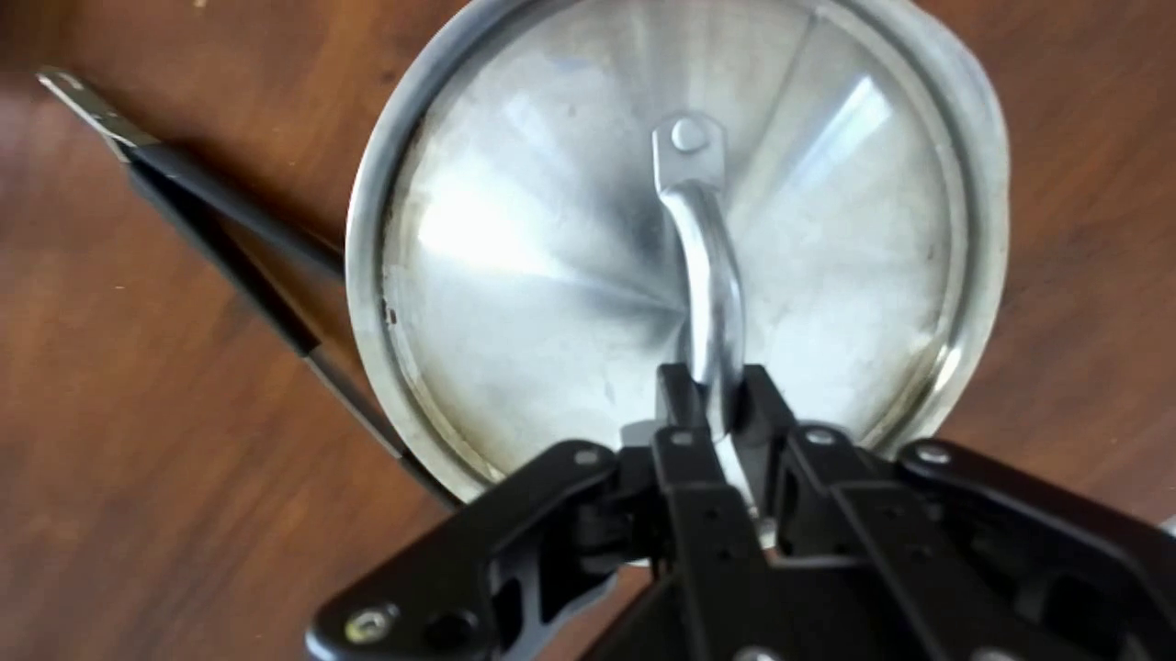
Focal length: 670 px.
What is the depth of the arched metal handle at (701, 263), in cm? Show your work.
True span ≈ 8.8 cm
Edges: (684, 114), (721, 437)
Span in pixels = sqrt((721 - 684)^2 + (437 - 114)^2) = 325 px
Distance = focal length * true span / span in pixels = 670 * 8.8 / 325 = 18.1 cm
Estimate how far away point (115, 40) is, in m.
0.32
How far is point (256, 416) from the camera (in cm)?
40.4
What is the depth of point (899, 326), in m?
0.20
